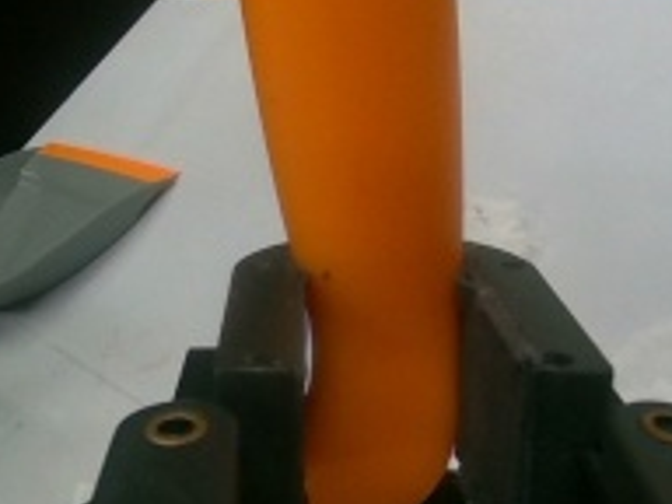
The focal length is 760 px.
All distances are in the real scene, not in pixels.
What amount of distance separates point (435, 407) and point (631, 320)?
186 millimetres

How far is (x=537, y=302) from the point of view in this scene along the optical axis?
0.294 feet

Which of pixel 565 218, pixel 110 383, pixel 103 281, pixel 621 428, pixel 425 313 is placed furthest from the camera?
pixel 103 281

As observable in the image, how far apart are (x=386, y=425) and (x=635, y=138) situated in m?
0.253

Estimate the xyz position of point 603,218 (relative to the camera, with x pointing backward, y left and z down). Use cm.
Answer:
(-29.5, -10.2, -1.3)

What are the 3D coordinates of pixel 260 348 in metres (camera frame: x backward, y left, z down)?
(-0.078, 0.008, 0.010)

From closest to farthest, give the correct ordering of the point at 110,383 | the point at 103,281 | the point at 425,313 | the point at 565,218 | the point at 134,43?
the point at 425,313 → the point at 565,218 → the point at 110,383 → the point at 103,281 → the point at 134,43

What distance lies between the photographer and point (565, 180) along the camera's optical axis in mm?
316

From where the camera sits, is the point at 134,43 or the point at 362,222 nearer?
the point at 362,222

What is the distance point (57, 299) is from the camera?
44.4 cm

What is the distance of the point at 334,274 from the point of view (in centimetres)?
9.3

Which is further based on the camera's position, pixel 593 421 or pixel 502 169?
pixel 502 169

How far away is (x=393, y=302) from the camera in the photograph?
94mm

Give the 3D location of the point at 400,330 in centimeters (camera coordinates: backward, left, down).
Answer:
(-9.5, -0.8, 1.0)

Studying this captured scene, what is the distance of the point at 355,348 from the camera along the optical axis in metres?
0.095

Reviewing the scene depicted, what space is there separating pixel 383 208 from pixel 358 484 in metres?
0.038

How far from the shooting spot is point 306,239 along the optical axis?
0.094m

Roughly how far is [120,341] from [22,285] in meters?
0.093

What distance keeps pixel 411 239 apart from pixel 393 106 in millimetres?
16

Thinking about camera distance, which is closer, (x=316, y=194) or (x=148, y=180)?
(x=316, y=194)

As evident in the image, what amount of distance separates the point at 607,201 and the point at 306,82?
0.238 meters

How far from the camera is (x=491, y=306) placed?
89 mm

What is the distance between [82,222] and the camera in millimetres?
484
